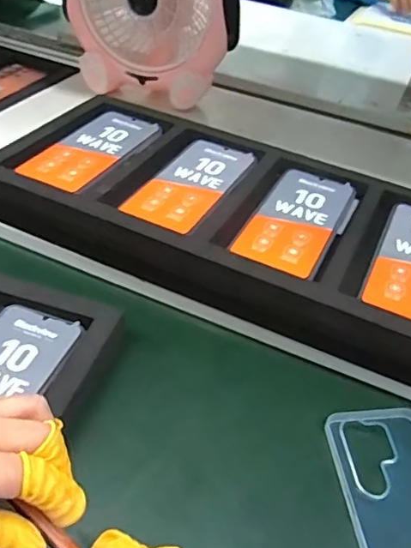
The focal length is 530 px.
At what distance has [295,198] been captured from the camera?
1.765 ft

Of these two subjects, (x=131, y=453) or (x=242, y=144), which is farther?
(x=242, y=144)

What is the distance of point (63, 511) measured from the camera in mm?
247

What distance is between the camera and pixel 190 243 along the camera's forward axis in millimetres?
454

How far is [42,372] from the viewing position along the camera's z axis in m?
0.421

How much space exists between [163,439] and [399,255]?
0.876ft

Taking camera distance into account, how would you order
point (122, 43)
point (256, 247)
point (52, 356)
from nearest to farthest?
point (52, 356) → point (256, 247) → point (122, 43)

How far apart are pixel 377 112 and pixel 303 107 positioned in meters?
0.121

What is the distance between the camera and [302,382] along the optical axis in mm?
448

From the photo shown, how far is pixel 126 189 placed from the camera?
1.705ft

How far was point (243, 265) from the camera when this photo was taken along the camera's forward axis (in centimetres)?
44.0

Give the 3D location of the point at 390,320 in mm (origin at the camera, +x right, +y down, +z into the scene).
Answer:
(144, 36, 405)

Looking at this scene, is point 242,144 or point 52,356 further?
point 242,144

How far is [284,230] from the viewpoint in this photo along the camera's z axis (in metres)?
0.496

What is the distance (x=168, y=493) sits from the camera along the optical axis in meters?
0.376

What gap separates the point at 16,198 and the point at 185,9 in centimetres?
46.1

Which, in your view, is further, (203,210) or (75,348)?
(203,210)

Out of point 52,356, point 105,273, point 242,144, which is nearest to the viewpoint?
point 52,356

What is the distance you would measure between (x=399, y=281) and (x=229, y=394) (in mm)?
175

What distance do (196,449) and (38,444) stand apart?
17.4 centimetres

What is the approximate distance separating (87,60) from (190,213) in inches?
16.93

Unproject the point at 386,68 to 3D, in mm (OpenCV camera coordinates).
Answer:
(356, -404, 1034)

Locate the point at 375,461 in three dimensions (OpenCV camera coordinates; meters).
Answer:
(0.128, 0.142, 0.390)
